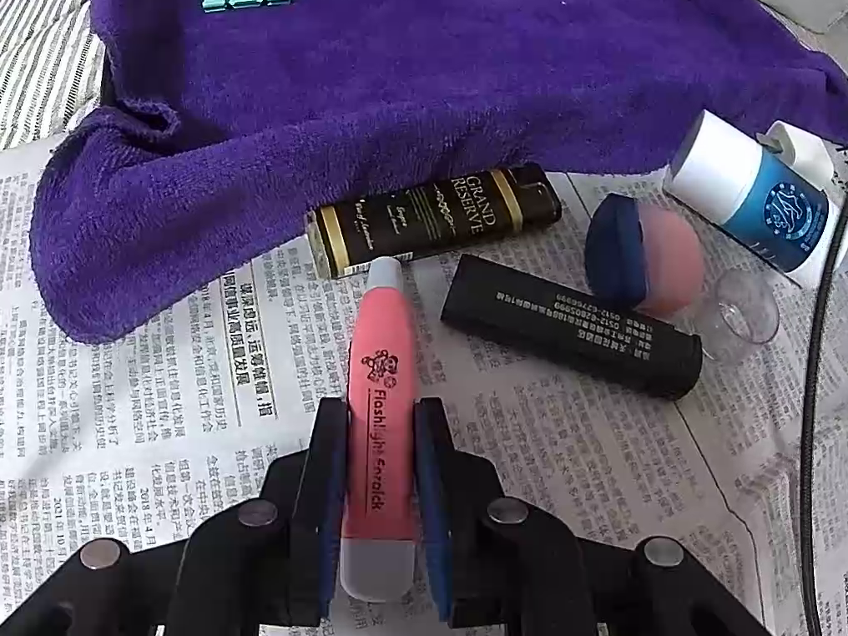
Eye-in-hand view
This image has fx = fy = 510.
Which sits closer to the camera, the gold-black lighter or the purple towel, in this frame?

gold-black lighter

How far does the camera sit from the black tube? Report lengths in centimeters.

13.2

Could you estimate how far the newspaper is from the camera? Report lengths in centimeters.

13.1

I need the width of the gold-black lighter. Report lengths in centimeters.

2.2

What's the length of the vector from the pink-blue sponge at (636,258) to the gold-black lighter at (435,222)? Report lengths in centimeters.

6.1

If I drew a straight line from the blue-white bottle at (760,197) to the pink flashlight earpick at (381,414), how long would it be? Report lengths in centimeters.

14.6

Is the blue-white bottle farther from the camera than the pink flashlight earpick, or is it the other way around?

blue-white bottle

